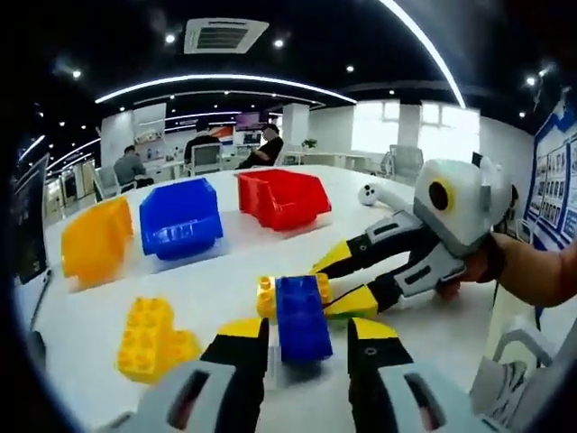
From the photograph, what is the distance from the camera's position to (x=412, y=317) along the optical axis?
0.497 ft

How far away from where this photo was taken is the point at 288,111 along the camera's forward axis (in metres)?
5.145

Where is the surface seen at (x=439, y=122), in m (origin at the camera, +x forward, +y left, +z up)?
(2.990, -3.187, 2.606)

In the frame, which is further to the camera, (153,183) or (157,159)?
(157,159)

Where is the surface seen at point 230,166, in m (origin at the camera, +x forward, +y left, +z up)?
(2.795, 1.175, 1.098)

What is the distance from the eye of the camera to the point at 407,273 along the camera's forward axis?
0.136 metres

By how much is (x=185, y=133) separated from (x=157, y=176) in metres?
3.256

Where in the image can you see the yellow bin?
(89, 242)

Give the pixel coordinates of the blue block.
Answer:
(302, 316)

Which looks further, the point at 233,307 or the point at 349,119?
the point at 349,119

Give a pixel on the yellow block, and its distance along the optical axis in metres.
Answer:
(267,300), 0.144 metres

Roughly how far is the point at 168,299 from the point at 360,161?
4.867 m

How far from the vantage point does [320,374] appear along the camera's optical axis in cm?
10.7

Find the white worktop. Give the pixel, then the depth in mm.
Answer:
(216, 284), 187 mm

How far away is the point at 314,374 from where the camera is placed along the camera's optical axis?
10.7 centimetres

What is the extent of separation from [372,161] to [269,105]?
394.6cm

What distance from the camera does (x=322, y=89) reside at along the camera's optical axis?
380.4 cm

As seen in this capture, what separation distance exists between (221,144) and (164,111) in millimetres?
2040

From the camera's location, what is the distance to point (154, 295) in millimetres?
154

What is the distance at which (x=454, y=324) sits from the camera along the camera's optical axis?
0.133 metres

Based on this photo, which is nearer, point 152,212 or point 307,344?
point 307,344
